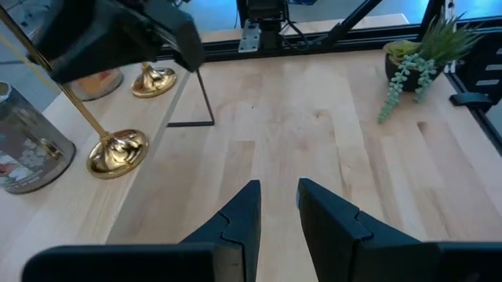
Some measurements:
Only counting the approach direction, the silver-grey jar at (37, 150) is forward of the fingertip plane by 135 mm.
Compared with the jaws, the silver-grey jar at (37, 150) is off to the left.
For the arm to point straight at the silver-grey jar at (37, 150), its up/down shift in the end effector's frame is 36 mm down.
